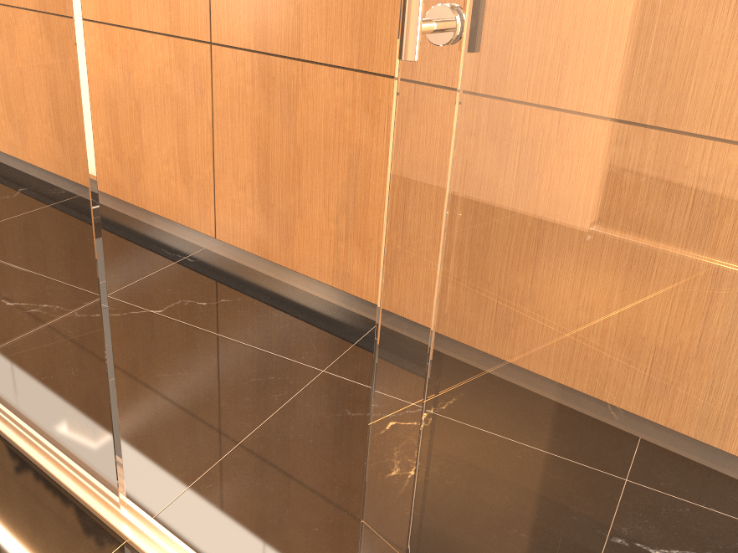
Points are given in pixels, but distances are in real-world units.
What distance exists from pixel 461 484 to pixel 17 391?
148cm

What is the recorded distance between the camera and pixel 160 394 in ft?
7.61

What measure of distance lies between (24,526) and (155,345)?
0.89 m

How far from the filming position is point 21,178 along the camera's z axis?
1656 mm

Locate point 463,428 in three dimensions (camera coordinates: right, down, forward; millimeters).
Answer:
(128, 205, 1006)

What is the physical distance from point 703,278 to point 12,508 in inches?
68.1

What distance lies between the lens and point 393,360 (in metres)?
1.09

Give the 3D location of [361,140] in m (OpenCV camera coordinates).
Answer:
(-0.03, -0.47, 2.57)

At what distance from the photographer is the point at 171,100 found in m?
3.16

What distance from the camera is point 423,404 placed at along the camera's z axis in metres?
1.04

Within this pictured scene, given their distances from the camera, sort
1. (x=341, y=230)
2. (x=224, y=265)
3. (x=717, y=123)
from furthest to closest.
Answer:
(x=224, y=265) → (x=341, y=230) → (x=717, y=123)

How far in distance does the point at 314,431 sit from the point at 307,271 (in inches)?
34.7

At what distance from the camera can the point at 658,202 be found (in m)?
0.76

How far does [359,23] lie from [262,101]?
1.85 ft

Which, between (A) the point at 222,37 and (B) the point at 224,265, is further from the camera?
(B) the point at 224,265

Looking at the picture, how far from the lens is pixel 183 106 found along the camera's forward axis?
3.12m

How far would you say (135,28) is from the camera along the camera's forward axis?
3.17 m

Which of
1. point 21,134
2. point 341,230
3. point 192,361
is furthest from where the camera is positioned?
point 341,230

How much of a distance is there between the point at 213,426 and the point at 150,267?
47.3 inches

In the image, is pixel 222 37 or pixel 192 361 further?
pixel 222 37

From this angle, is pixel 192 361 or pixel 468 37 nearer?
pixel 468 37

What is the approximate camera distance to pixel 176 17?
2.99 metres

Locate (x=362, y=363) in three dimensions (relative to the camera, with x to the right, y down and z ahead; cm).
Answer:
(-2, 30, 257)
